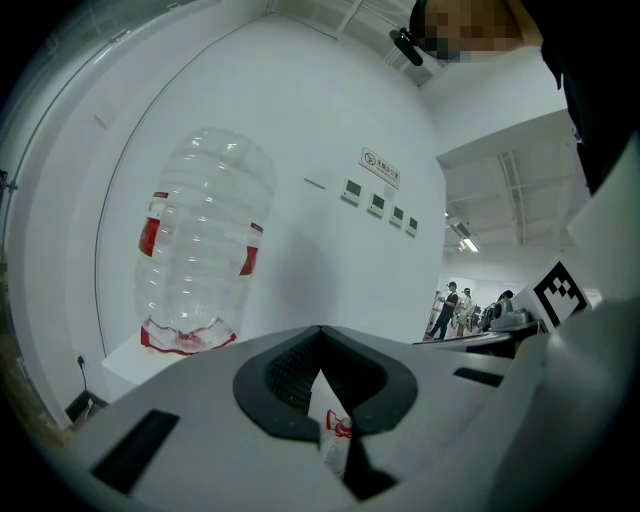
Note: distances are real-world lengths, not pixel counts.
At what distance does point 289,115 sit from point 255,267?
61.9 centimetres

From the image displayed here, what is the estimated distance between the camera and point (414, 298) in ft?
2.369

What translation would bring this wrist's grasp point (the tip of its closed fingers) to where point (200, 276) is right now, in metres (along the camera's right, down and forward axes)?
(-0.194, -0.018, 0.089)

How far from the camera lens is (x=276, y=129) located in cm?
46.9

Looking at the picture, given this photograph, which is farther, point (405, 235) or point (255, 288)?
point (405, 235)

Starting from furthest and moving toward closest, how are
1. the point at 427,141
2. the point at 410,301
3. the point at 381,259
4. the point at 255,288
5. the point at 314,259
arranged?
the point at 427,141 → the point at 410,301 → the point at 381,259 → the point at 314,259 → the point at 255,288

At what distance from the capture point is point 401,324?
686 millimetres

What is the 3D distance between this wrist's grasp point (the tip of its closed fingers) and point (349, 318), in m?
0.516

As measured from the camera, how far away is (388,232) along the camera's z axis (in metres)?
0.650

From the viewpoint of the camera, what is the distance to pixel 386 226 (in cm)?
64.7

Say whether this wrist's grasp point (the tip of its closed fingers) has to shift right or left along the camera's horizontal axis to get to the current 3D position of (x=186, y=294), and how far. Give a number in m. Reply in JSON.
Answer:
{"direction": "left", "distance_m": 0.220}

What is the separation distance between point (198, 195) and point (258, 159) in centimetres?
12.6

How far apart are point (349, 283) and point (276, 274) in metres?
0.276

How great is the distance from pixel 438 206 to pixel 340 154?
77.3cm

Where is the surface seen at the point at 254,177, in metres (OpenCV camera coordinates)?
(-0.118, -0.138, 0.243)

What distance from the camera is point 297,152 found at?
0.500 meters

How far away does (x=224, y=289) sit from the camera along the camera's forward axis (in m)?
0.233

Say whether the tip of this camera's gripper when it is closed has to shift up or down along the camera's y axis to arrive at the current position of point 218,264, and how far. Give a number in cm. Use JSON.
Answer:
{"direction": "up", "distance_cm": 3.6}

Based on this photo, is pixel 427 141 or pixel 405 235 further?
pixel 427 141

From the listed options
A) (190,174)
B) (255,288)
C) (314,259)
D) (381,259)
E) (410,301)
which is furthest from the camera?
(410,301)

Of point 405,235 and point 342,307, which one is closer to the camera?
point 342,307

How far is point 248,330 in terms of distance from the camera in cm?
43.6

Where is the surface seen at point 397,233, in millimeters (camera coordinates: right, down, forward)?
(370, -98, 673)

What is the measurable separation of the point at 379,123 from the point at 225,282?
103.9 centimetres

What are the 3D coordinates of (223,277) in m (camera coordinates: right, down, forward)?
(-0.161, 0.039, 0.225)

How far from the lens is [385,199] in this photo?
65.0cm

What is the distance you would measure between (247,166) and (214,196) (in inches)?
3.15
